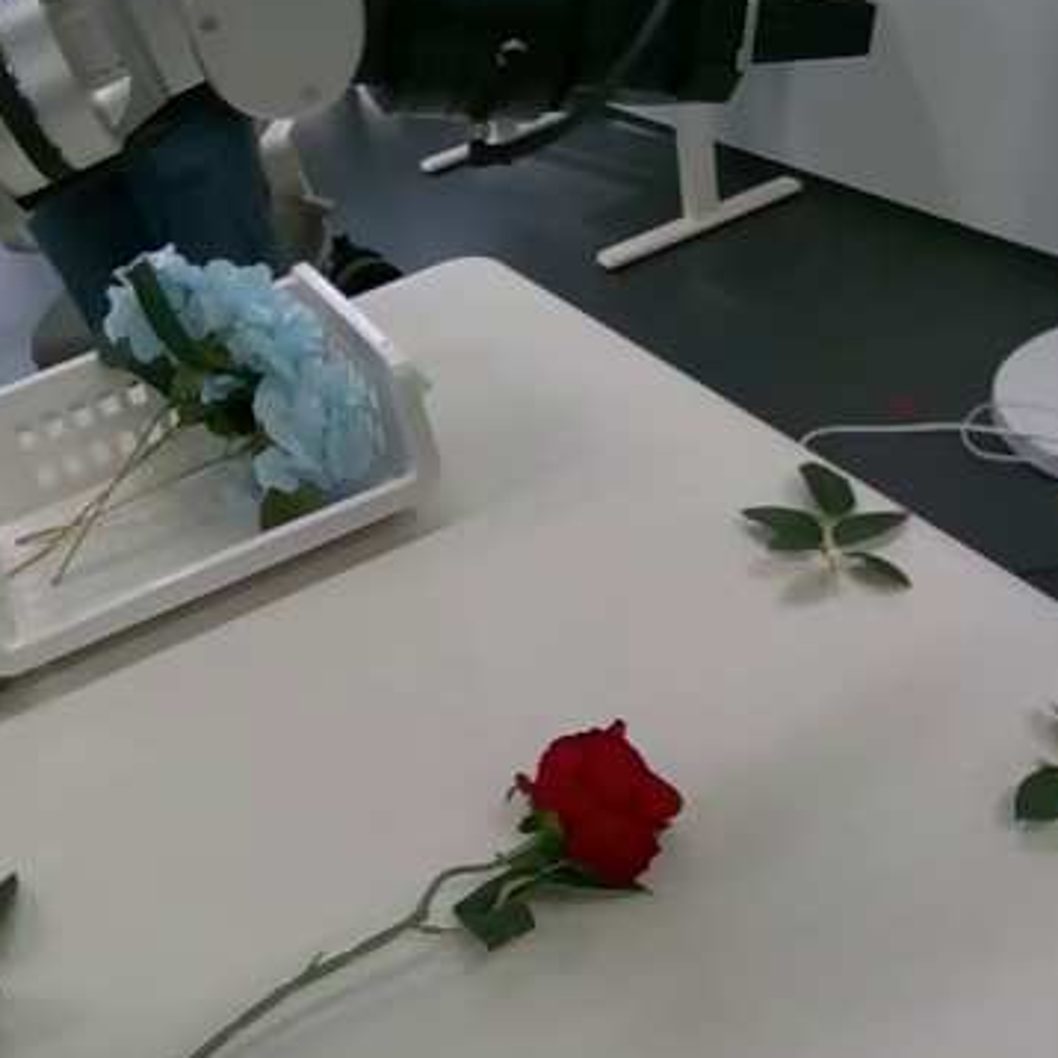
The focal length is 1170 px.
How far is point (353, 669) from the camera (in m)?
0.78
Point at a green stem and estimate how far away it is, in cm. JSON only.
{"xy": [421, 911], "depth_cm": 61.4}
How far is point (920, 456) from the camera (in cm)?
205.7
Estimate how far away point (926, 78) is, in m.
2.48
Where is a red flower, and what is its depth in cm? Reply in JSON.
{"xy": [607, 808], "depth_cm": 58.0}
